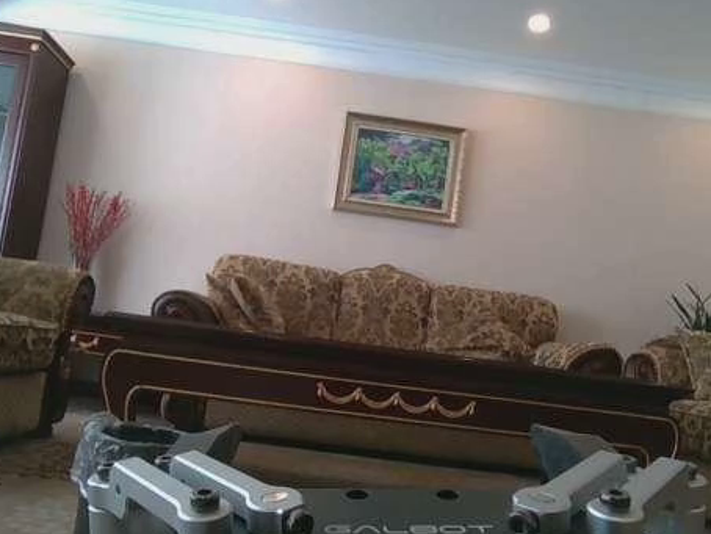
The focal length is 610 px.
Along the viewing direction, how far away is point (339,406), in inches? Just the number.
68.1

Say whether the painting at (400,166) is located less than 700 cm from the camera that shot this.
Yes.

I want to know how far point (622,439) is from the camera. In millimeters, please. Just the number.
1756

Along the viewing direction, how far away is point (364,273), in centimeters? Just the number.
367.3

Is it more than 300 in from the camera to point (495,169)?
No.

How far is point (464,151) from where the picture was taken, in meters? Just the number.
4.008

